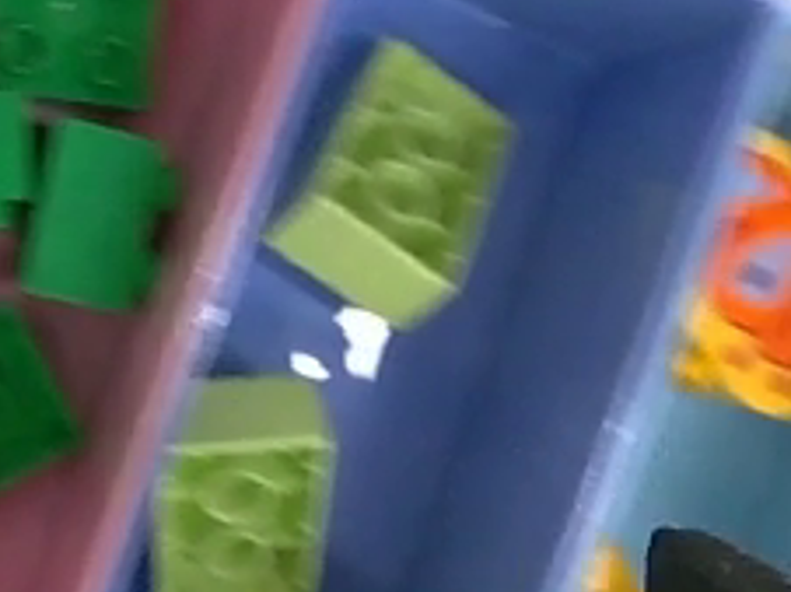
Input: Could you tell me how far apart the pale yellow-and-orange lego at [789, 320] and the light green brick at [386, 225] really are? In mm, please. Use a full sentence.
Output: The segment joining the pale yellow-and-orange lego at [789, 320] and the light green brick at [386, 225] has a length of 84 millimeters.
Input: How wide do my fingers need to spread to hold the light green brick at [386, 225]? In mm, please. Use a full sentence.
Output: The real width of the light green brick at [386, 225] is roughly 34 millimeters.
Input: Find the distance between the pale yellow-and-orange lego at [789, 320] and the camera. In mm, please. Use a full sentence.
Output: Looking through the camera, the pale yellow-and-orange lego at [789, 320] is about 272 millimeters away.
